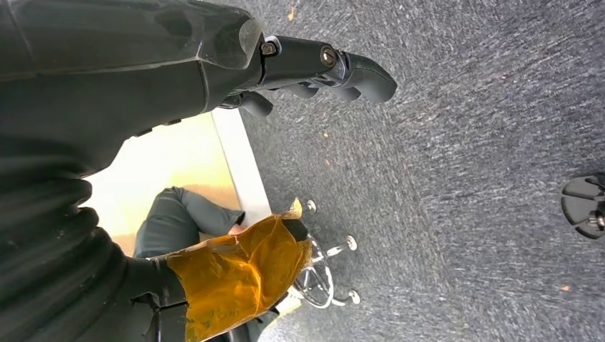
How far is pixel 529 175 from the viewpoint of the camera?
44.5cm

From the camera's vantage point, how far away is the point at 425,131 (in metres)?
0.563

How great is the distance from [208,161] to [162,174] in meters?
0.182

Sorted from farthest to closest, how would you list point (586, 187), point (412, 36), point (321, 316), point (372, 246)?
point (321, 316)
point (372, 246)
point (412, 36)
point (586, 187)

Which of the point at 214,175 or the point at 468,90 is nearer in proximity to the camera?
the point at 468,90

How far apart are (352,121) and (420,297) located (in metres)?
0.421

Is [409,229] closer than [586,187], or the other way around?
[586,187]

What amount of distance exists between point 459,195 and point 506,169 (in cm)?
9.3

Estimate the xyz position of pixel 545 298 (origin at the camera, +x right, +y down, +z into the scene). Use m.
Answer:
(0.373, 0.193, 0.469)

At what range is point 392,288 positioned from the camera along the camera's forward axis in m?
0.742

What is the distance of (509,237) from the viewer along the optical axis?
0.490m

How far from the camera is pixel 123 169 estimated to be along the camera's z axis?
1075mm

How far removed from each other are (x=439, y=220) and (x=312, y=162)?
39.3cm

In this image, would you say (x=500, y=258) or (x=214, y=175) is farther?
(x=214, y=175)

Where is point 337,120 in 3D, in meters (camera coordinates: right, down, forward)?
(0.085, -0.129, 0.748)

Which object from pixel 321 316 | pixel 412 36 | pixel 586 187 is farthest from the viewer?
pixel 321 316

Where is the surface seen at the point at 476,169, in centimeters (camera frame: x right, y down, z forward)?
(28.6, -0.5, 50.5)

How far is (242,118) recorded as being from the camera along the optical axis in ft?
3.834

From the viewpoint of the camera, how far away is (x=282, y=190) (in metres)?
1.057

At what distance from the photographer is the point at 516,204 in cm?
46.9

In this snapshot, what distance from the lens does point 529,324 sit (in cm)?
49.9

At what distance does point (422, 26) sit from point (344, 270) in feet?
2.121

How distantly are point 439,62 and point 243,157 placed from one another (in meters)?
0.839
